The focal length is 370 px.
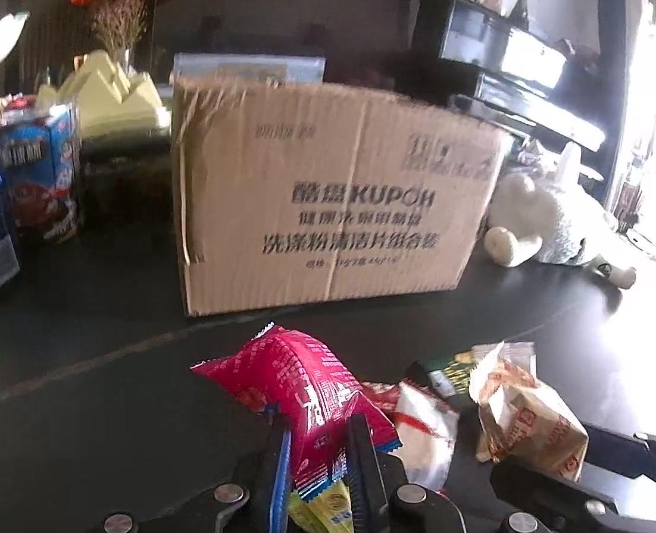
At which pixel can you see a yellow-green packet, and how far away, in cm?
(327, 517), 13.2 cm

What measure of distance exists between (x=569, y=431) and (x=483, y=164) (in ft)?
0.670

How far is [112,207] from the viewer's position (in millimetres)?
332

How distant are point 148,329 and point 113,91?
0.329 m

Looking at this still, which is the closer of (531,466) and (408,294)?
(531,466)

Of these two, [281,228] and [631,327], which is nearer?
[281,228]

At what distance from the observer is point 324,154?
0.205m

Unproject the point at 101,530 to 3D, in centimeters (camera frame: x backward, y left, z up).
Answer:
(-5.2, 5.0, -5.5)

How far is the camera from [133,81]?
0.386 metres

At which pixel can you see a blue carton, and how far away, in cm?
[26, 190], 25.6 cm

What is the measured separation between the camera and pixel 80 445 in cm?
14.5

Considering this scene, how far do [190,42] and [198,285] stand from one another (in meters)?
1.527

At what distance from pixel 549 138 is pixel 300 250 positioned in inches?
78.49

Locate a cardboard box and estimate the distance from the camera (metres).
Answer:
(336, 196), 0.224 metres

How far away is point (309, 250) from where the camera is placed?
24.0 centimetres

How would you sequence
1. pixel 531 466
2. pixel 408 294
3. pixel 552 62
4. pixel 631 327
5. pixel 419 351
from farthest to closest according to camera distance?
pixel 552 62
pixel 631 327
pixel 408 294
pixel 419 351
pixel 531 466

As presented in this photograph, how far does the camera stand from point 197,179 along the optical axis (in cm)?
18.5

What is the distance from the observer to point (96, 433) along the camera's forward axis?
0.154 metres

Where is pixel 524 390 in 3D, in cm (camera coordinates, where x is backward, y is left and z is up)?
(-11.5, -7.3, -4.3)

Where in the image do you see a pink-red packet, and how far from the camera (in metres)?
(300, 386), 0.113 metres

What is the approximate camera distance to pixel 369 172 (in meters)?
0.223
